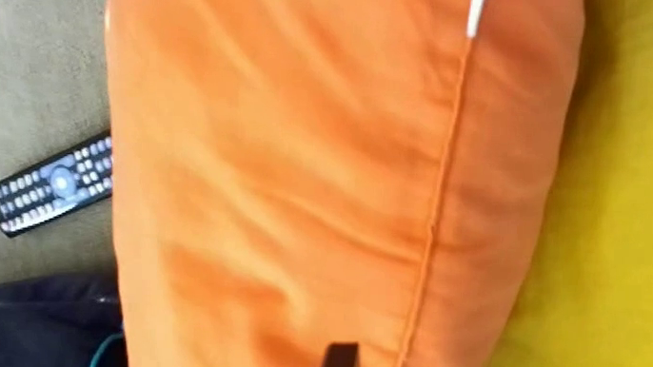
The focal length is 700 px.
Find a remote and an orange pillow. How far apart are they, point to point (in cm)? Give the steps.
Remote: pixel (46, 192), depth: about 59.4 cm
Orange pillow: pixel (337, 130), depth: about 23.6 cm
Gap across the image: about 29.1 cm
Depth gap = 59.4 - 23.6 = 35.8 cm
Straight-line distance = sqrt(gap across the image^2 + depth gap^2) = sqrt(29.1^2 + 35.8^2) = 46.1 cm
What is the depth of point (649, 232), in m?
0.293
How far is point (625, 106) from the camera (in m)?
0.285
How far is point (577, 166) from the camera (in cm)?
30.1
